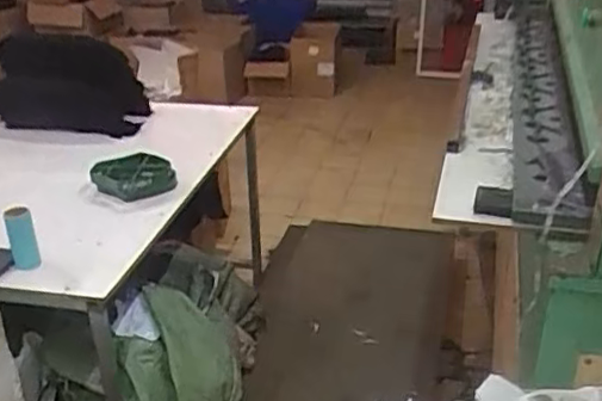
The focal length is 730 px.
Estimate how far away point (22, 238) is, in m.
1.64
